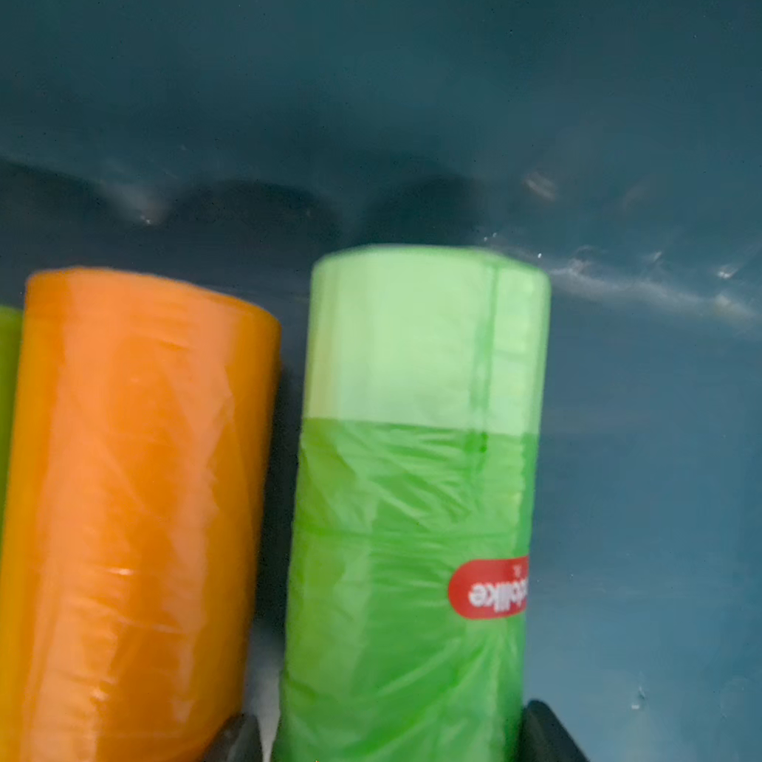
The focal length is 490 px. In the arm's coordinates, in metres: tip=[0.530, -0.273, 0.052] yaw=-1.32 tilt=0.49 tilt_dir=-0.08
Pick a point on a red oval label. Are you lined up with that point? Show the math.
Red oval label: at (489, 591)
Going straight down, the gripper lands at: (380, 716)
Gap right in the picture ≈ 0.014 m
Gap up in the picture ≈ 0.027 m
Picture right, in the arm's axes = (cos(yaw), sin(yaw)) = (cos(-1.32), sin(-1.32)) = (0.248, -0.969)
Picture up, in the arm's axes = (-sin(yaw), cos(yaw)) = (0.969, 0.248)
Move = gap right · picture right + gap up · picture up = 0.014 · (0.248, -0.969) + 0.027 · (0.969, 0.248) = (0.030, -0.007) m
Goal = tip + move = (0.530, -0.273) + (0.030, -0.007) = (0.560, -0.280) m
Length of the move = √(0.030² + (-0.007)²) = 0.031 m
Lined up (within 0.02 m)? 0.031 ≥ 0.02, so no
